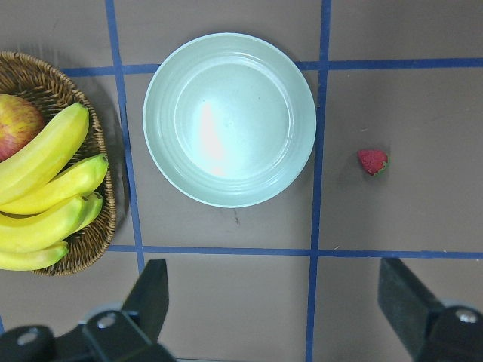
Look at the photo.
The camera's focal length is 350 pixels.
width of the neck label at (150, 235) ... not found
